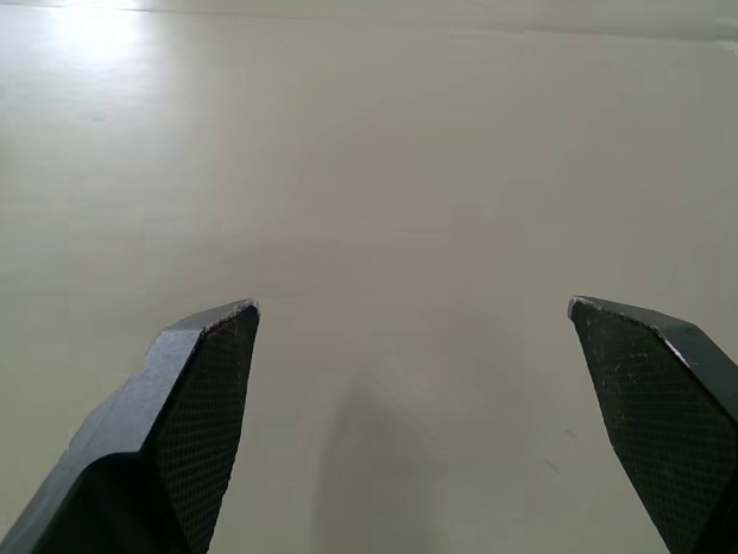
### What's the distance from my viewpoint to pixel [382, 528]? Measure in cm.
10.2 centimetres

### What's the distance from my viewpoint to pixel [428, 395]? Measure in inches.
4.8 inches

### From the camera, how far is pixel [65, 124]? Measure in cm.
21.8 centimetres

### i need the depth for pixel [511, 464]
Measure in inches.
4.0 inches

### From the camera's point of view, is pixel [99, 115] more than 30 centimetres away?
no

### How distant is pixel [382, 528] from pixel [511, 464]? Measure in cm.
3.2 centimetres

